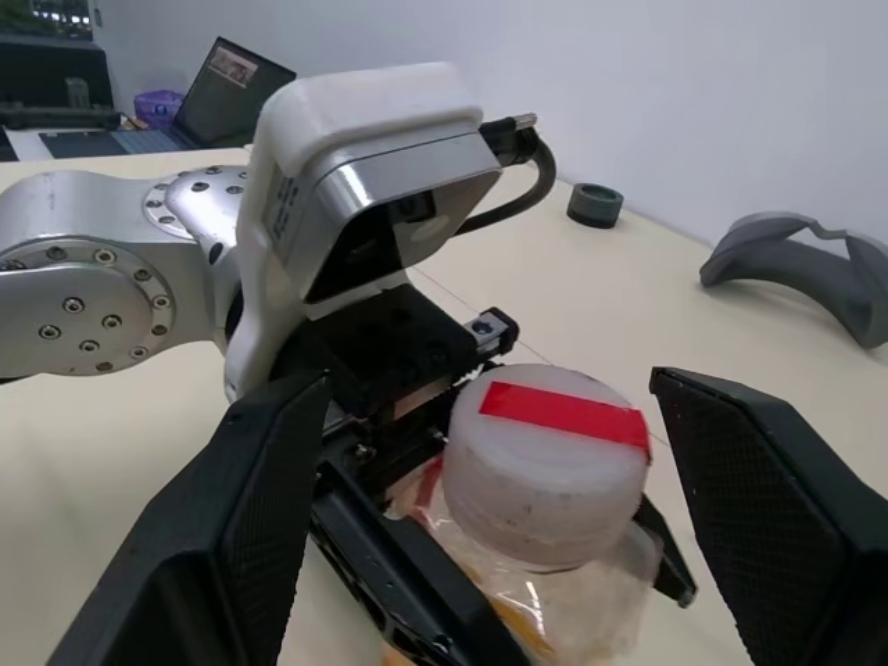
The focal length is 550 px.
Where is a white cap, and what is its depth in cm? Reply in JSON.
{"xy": [544, 475], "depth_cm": 10.1}
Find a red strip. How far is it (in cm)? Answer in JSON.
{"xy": [615, 423], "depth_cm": 11.2}
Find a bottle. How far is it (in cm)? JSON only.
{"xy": [529, 498], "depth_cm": 10.2}
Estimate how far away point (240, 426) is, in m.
0.07
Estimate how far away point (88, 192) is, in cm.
18.6
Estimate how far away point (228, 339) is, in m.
0.19
